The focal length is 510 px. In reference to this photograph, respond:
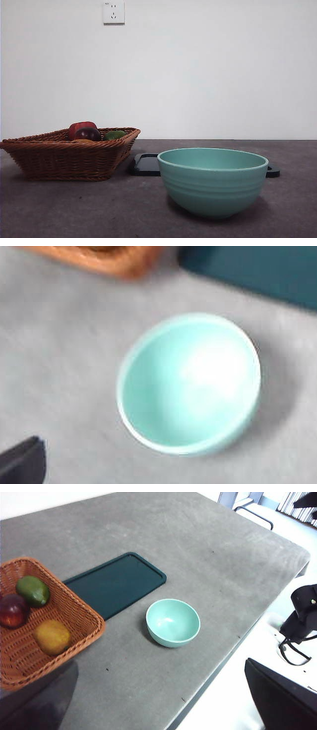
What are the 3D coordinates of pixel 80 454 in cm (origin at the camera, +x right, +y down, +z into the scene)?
(-6.9, 8.0, 48.7)

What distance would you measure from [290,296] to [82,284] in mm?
238

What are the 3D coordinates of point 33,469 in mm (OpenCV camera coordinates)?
(-28, 24, 125)

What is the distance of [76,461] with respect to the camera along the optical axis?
48.4 centimetres

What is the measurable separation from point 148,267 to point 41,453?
444 mm

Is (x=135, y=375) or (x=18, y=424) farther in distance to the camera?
(x=18, y=424)

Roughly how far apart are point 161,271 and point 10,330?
17.6 cm

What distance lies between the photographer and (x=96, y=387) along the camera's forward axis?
0.517 m

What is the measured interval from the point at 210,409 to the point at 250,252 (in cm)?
17.8

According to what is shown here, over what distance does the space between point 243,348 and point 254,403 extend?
0.055m

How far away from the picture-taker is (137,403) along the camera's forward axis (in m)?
0.459

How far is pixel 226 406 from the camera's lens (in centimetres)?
45.4

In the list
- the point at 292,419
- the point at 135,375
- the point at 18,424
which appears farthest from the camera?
the point at 18,424

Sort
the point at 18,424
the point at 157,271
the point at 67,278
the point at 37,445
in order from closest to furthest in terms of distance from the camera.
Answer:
the point at 37,445 → the point at 18,424 → the point at 157,271 → the point at 67,278

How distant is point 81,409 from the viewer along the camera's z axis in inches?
20.10

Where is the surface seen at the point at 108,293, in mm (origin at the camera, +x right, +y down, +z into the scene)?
(-54, -78, 570)

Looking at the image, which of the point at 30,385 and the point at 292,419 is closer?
the point at 292,419

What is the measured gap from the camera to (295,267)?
49.6cm

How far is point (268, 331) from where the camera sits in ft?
1.572

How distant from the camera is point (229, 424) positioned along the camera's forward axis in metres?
0.399

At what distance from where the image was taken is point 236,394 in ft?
1.504

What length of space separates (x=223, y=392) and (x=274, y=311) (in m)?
0.095

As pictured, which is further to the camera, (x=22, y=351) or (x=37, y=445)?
(x=22, y=351)
